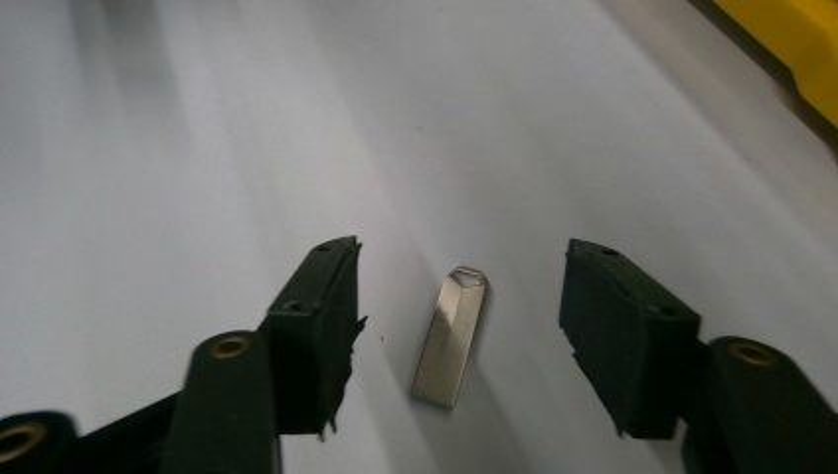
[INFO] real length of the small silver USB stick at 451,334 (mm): 39
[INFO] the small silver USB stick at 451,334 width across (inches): 0.5
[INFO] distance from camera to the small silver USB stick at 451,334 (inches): 4.7
